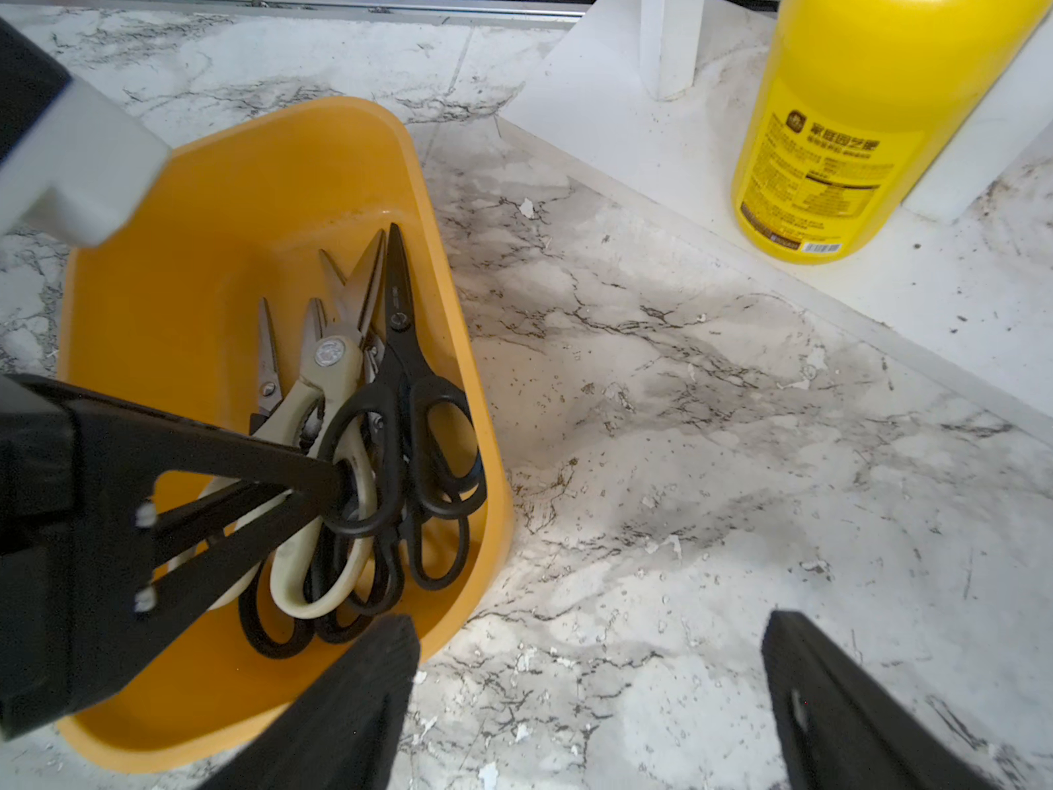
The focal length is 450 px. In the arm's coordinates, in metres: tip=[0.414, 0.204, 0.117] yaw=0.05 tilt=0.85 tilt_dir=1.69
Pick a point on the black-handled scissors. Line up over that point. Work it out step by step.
Black-handled scissors: at (422, 490)
Going straight down, the gripper lands at: (596, 612)
Gap right in the image: about -0.070 m
Gap up in the image: about 0.044 m
Image right, in the arm's axes = (cos(yaw), sin(yaw)) = (cos(0.05), sin(0.05)) = (0.999, 0.050)
Image up, in the arm's axes = (-sin(yaw), cos(yaw)) = (-0.050, 0.999)
Move = gap right * image right + gap up * image up = -0.070 * (0.999, 0.050) + 0.044 * (-0.050, 0.999) = (-0.072, 0.040) m
Goal = tip + move = (0.414, 0.204) + (-0.072, 0.040) = (0.342, 0.244) m
Distance to move = sqrt((-0.072)^2 + 0.040^2) = 0.082 m
Lined up to begin with (within 0.02 m)? 0.082 >= 0.02, so no
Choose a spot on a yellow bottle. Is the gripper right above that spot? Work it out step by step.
Yellow bottle: at (880, 72)
Going straight down, the gripper lands at: (596, 612)
Gap right in the image: about 0.090 m
Gap up in the image: about 0.145 m
Image right, in the arm's axes = (cos(yaw), sin(yaw)) = (cos(0.05), sin(0.05)) = (0.999, 0.050)
Image up, in the arm's axes = (-sin(yaw), cos(yaw)) = (-0.050, 0.999)
Move = gap right * image right + gap up * image up = 0.090 * (0.999, 0.050) + 0.145 * (-0.050, 0.999) = (0.083, 0.149) m
Goal = tip + move = (0.414, 0.204) + (0.083, 0.149) = (0.497, 0.353) m
Distance to move = sqrt(0.083^2 + 0.149^2) = 0.171 m
Lined up (within 0.02 m)? 0.171 >= 0.02, so no
